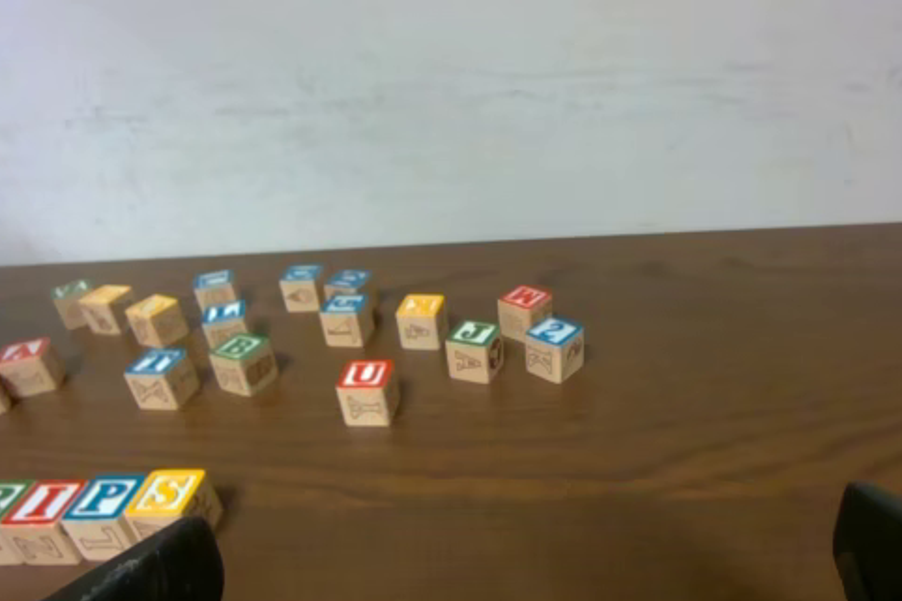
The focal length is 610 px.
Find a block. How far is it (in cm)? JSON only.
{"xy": [163, 377], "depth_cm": 39.6}
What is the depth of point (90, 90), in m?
0.559
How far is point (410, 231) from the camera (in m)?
0.622
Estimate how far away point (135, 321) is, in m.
0.474
